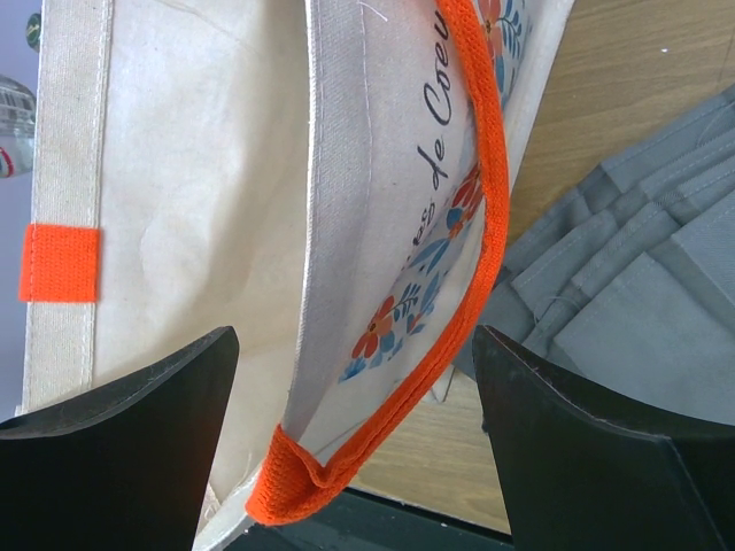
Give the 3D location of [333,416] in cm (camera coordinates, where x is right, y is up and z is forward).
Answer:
(-2.1, -7.9, 25.8)

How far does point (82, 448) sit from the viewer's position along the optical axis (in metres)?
0.07

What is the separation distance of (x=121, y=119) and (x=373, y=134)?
0.539ft

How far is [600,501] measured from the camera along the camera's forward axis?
68 mm

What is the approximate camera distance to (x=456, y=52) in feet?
0.58

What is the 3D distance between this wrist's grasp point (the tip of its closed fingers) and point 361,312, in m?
0.01

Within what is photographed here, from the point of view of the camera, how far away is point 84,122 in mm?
222

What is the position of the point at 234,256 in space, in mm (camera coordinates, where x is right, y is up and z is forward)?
(-89, 14, 294)

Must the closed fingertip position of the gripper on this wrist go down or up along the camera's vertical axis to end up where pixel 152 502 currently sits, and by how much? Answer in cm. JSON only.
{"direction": "down", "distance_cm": 2.6}

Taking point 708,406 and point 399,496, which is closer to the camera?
point 708,406

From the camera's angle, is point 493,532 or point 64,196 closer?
point 64,196

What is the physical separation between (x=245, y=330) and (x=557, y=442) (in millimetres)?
275

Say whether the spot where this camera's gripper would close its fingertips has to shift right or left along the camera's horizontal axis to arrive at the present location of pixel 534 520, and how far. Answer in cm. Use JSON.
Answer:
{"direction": "right", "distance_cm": 4.1}

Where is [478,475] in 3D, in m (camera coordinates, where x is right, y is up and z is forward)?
(0.086, -0.159, 0.359)

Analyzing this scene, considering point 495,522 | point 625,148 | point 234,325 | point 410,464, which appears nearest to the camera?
point 625,148

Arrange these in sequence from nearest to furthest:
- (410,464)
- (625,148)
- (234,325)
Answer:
1. (625,148)
2. (234,325)
3. (410,464)

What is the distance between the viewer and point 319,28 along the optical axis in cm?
11.7

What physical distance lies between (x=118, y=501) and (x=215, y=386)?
50mm

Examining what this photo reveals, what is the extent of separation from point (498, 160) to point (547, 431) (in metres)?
0.15

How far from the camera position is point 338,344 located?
15.4 centimetres

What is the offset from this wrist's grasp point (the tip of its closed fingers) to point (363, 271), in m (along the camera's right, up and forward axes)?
(0.004, 0.022, 0.002)

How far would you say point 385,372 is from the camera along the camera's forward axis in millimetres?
300

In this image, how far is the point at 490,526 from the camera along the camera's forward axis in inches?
13.99

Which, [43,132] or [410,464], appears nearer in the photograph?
[43,132]

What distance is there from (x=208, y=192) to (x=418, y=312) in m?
0.17

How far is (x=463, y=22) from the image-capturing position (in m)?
0.17

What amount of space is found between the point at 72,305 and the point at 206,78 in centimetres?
14.0
